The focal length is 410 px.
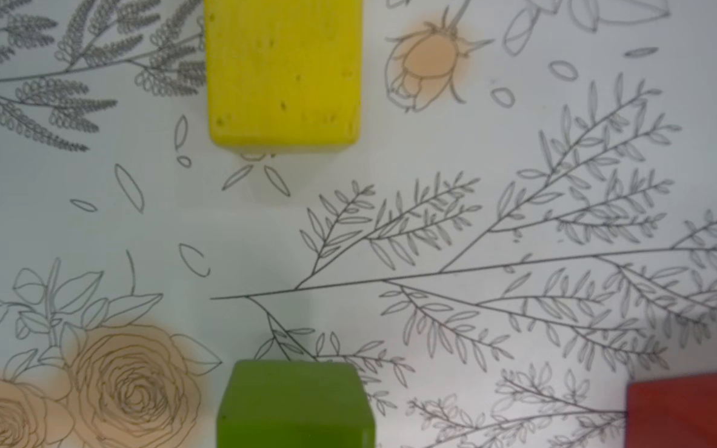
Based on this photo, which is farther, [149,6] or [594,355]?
[594,355]

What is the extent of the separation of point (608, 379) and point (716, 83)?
0.08 metres

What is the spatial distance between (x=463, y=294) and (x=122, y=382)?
0.10 metres

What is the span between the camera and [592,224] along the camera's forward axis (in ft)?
0.41

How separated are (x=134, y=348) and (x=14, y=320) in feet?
0.12

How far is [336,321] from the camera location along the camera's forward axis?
4.52 inches

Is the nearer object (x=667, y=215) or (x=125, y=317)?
(x=125, y=317)

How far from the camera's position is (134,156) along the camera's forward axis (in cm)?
10.2

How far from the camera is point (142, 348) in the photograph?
0.350 feet

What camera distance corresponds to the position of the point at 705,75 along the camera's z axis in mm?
124

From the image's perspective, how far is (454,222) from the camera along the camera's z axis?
0.385 ft

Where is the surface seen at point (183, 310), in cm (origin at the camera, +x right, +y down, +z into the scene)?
(-5.0, 2.3, 10.8)

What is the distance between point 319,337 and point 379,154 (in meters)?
0.05

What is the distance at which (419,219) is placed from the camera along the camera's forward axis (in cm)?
11.6

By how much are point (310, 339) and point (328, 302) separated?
0.01m

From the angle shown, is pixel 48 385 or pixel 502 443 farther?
pixel 502 443

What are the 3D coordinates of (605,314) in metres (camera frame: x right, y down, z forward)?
(0.068, 0.025, 0.127)

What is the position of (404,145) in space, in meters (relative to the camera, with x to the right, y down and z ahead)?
(0.011, -0.019, 0.113)

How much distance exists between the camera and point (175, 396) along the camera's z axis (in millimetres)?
109

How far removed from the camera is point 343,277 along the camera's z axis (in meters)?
0.11

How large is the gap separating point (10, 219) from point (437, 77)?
119mm
